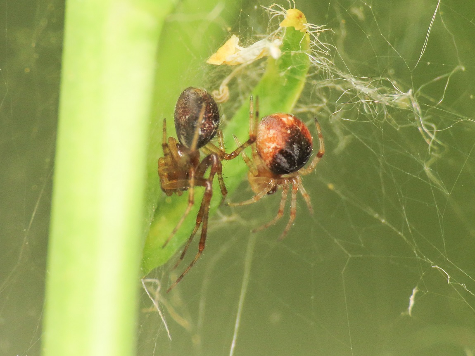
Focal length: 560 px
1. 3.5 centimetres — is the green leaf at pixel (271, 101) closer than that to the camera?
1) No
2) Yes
2
